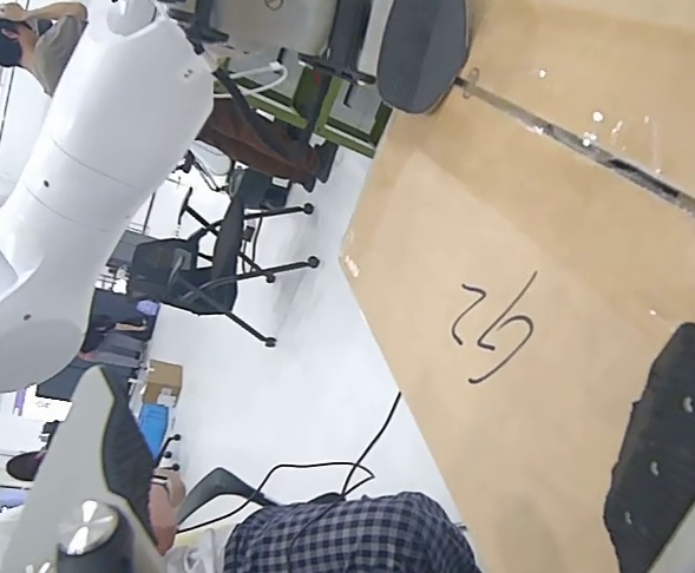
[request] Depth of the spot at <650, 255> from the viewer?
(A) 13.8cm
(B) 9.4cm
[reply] (A) 13.8cm
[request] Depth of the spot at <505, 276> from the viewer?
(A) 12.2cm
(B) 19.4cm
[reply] (B) 19.4cm
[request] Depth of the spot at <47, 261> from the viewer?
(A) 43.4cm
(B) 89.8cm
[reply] (A) 43.4cm
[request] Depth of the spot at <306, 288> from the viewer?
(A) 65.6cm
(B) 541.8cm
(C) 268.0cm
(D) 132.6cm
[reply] (C) 268.0cm
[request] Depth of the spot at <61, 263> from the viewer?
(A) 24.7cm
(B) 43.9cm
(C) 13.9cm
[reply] (B) 43.9cm
